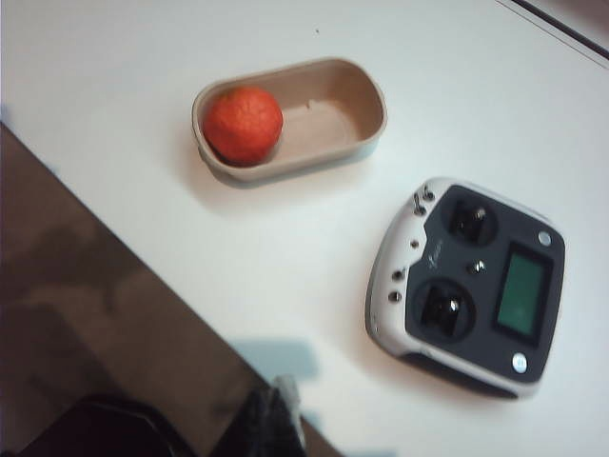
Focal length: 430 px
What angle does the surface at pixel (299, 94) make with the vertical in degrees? 20 deg
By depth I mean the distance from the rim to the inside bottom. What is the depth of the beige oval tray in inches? 1.9 inches
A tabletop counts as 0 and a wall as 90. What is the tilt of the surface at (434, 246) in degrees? 4 deg
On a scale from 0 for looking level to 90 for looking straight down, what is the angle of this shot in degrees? 68 deg
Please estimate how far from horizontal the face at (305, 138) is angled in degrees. 0 deg
